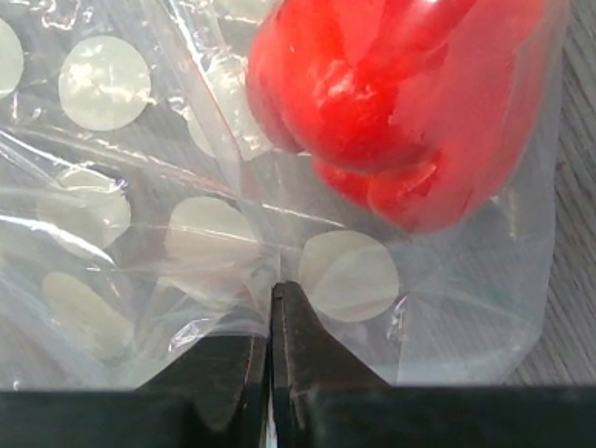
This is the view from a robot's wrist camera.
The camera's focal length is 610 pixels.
The distance from the camera to the spot at (x=393, y=337) is 17.8 centimeters.
The distance from the camera to the spot at (x=358, y=40) is 11.5 centimeters.
The distance from the camera to the spot at (x=488, y=0) is 11.2 centimeters.
